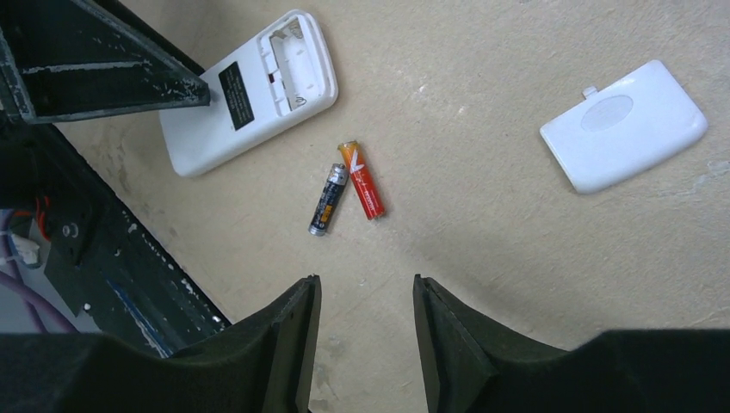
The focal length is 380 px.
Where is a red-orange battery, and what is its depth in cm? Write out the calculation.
Position in the image: (350, 150)
Endpoints: (347, 142), (376, 217)
Span in the image = √((376 - 347)² + (217 - 142)²) = 80 px
True span ≈ 4.2 cm
Depth = focal length × true span / span in the image = 380 × 4.2 / 80 = 19.9 cm
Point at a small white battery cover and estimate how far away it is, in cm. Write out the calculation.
Position in the image: (637, 122)
Endpoints: (603, 89), (646, 169)
Span in the image = √((646 - 603)² + (169 - 89)²) = 91 px
True span ≈ 3.6 cm
Depth = focal length × true span / span in the image = 380 × 3.6 / 91 = 15.0 cm
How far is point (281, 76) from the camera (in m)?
0.20
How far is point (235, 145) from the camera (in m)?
0.22
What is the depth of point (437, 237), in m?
0.19
